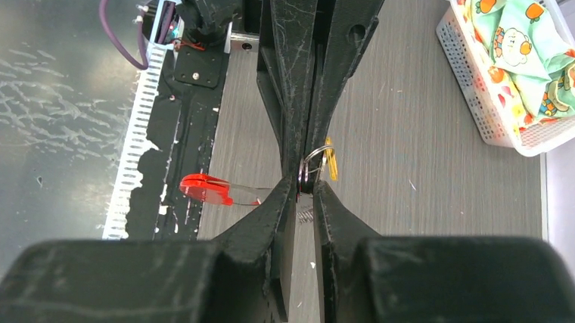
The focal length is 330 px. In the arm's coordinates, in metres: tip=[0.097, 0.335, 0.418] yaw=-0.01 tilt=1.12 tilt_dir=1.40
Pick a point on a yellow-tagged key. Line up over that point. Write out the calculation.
Yellow-tagged key: at (328, 154)
Spot straight below the gripper: (296, 187)
Offset right in the image ≈ 0.015 m
Offset up in the image ≈ 0.016 m
Image right, in the arm's axes = (cos(yaw), sin(yaw)) = (cos(-0.01), sin(-0.01)) = (1.000, -0.010)
Image up, in the arm's axes = (-sin(yaw), cos(yaw)) = (0.010, 1.000)
Move = offset right × image right + offset up × image up = 0.015 × (1.000, -0.010) + 0.016 × (0.010, 1.000) = (0.015, 0.016) m
New position = tip + move = (0.097, 0.335) + (0.015, 0.016) = (0.112, 0.351) m
Length of the move = √(0.015² + 0.016²) = 0.022 m
Lined up to begin with (within 0.02 m)? 0.022 ≥ 0.02, so no
